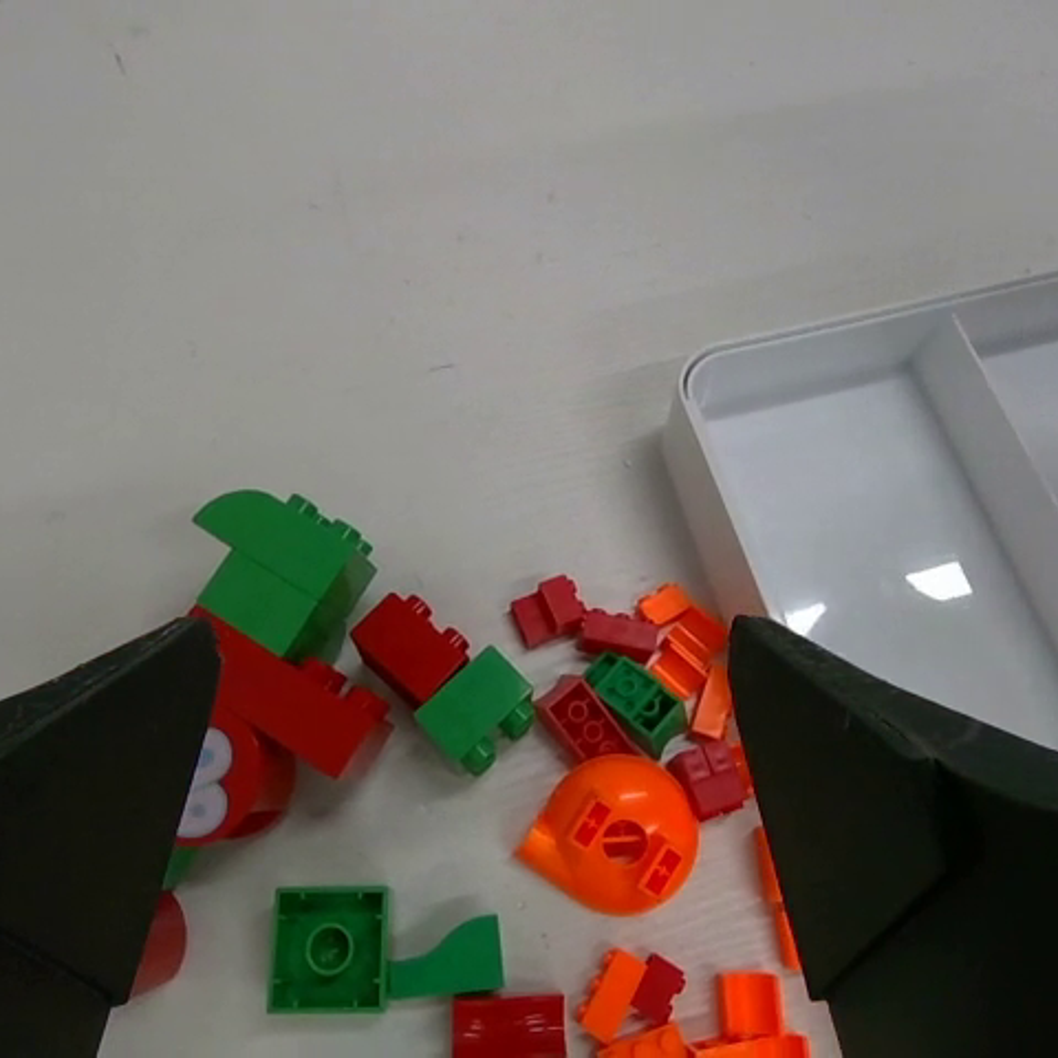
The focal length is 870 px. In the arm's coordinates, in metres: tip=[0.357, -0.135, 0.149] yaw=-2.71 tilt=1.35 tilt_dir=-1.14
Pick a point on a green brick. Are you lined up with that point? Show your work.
Green brick: pixel (486, 695)
Where the gripper would land if lowered vertically: (479, 774)
Error right in the picture: about 0.002 m
Error up in the picture: about 0.020 m
Picture right, in the arm's axes = (cos(yaw), sin(yaw)) = (cos(-2.71), sin(-2.71)) = (-0.908, -0.418)
Picture up, in the arm's axes = (-sin(yaw), cos(yaw)) = (0.418, -0.908)
Move = error right * picture right + error up * picture up = 0.002 * (-0.908, -0.418) + 0.020 * (0.418, -0.908) = (0.007, -0.019) m
New position = tip + move = (0.357, -0.135) + (0.007, -0.019) = (0.364, -0.154) m
Length of the move = sqrt(0.007^2 + (-0.019)^2) = 0.02025 m
Lined up (within 0.02 m)? 0.02025 >= 0.02, so no
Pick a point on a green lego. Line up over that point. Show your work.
Green lego: pixel (329, 931)
Where the gripper would land if lowered vertically: (479, 774)
Error right in the picture: about -0.042 m
Error up in the picture: about -0.042 m
Picture right, in the arm's axes = (cos(yaw), sin(yaw)) = (cos(-2.71), sin(-2.71)) = (-0.908, -0.418)
Picture up, in the arm's axes = (-sin(yaw), cos(yaw)) = (0.418, -0.908)
Move = error right * picture right + error up * picture up = -0.042 * (-0.908, -0.418) + (-0.042) * (0.418, -0.908) = (0.021, 0.056) m
New position = tip + move = (0.357, -0.135) + (0.021, 0.056) = (0.378, -0.079) m
Length of the move = sqrt(0.021^2 + 0.056^2) = 0.060 m
Lined up to begin with (within 0.02 m)? 0.060 >= 0.02, so no
